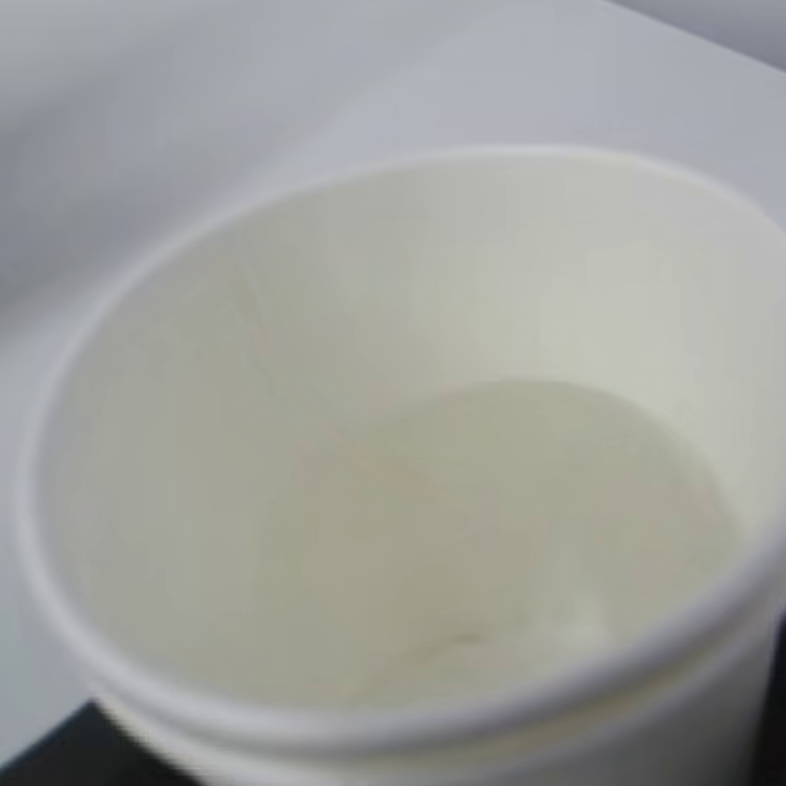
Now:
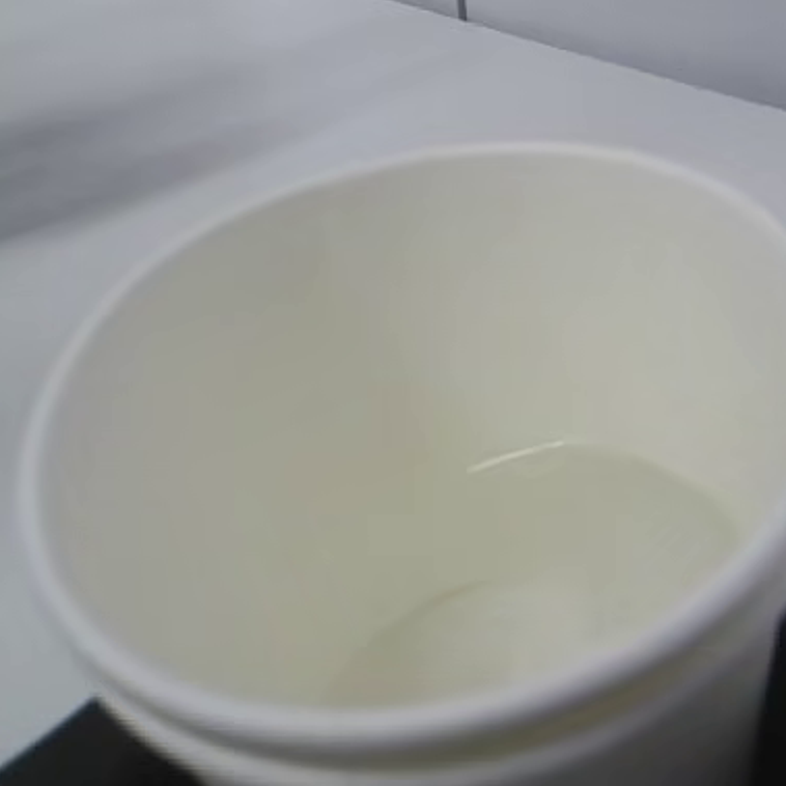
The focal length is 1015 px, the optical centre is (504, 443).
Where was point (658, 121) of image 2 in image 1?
[695, 108]
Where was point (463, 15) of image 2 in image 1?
out of view
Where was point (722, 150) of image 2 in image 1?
[780, 162]
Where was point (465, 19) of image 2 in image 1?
out of view
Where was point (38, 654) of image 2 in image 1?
out of view
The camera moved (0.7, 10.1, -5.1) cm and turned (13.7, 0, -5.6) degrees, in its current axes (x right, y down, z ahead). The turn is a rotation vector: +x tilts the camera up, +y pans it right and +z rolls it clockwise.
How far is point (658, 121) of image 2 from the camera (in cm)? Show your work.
Match in image 1: (695, 108)
Lens distortion: small
Without the rotation = (695, 108) rotated by (-13.7, 0, 5.6) degrees = (705, 381)
Parallax in y = 381 - 121 = 260 px
Pixels from centre = 381 - 443 = -62 px
Depth = (focal length * move down - pixels from centre * move ahead) / parallax = (1015 * 10.1 - (-62) * (-5.1)) / 260 = (10251.5 - 316.2) / 260 = 9935.3 / 260 = 38.2 cm
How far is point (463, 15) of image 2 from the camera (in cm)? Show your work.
Match in image 1: out of view, so can't triangulate
Depth ~ 52.1 cm
